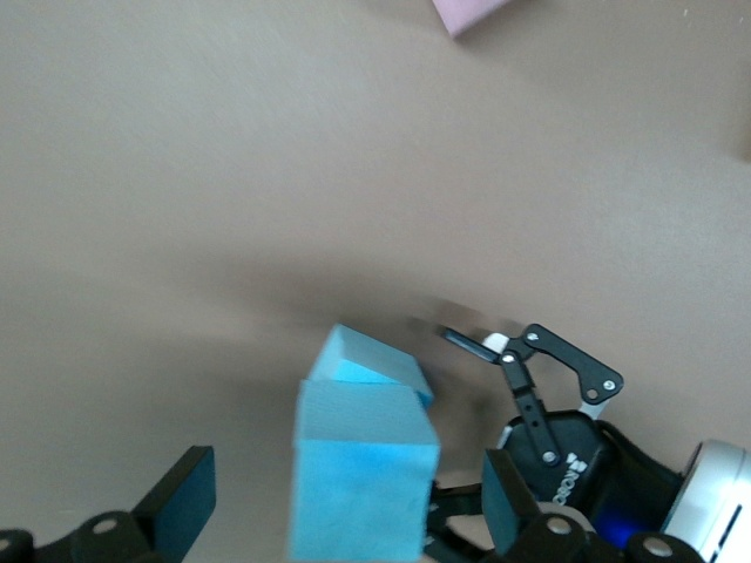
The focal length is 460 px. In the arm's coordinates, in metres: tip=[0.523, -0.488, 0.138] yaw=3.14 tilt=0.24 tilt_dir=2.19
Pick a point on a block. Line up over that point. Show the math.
Block: pixel (366, 440)
Spot straight below the gripper: (331, 317)
Error right in the picture ≈ 0.008 m
Error up in the picture ≈ -0.011 m
Picture right, in the arm's axes = (cos(yaw), sin(yaw)) = (cos(3.14), sin(3.14)) = (-1.000, 0.002)
Picture up, in the arm's axes = (-sin(yaw), cos(yaw)) = (-0.002, -1.000)
Move = error right * picture right + error up * picture up = 0.008 * (-1.000, 0.002) + (-0.011) * (-0.002, -1.000) = (-0.008, 0.011) m
Target = tip + move = (0.523, -0.488) + (-0.008, 0.011) = (0.515, -0.477) m
Length of the move = sqrt((-0.008)^2 + 0.011^2) = 0.014 m
Lined up before moving (within 0.02 m)? 0.014 < 0.02, so yes
